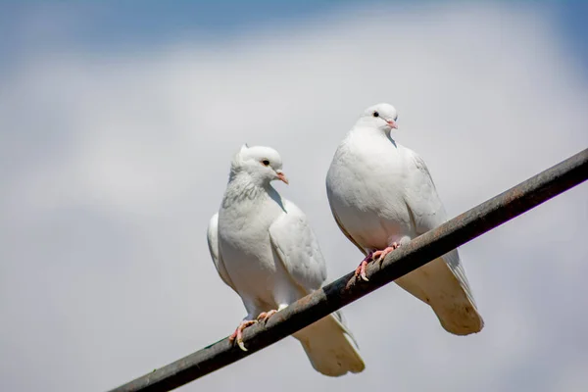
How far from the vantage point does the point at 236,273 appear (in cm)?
1319

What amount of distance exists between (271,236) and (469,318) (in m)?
2.61

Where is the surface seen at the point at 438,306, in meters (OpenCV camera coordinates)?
(1.55, 1.19, 11.86)

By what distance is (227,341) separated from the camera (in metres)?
10.2

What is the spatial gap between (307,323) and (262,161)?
410cm

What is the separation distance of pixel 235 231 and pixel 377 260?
10.9 feet

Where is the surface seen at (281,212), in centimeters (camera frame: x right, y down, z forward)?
(-15, 19, 1321)

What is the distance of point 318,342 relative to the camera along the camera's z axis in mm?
13062

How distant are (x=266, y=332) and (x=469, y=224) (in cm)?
275

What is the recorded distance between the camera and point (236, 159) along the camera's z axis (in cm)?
1360

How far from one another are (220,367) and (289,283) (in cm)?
332

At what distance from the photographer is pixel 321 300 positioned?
9531 mm

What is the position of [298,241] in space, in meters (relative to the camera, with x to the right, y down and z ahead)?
(0.05, 0.54, 12.98)

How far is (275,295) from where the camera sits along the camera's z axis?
43.4ft

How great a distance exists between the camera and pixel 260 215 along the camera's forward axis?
13070 mm

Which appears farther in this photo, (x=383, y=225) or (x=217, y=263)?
(x=217, y=263)

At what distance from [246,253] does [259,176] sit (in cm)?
98

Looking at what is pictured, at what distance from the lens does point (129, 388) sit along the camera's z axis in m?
10.0

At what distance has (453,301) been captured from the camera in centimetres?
1175
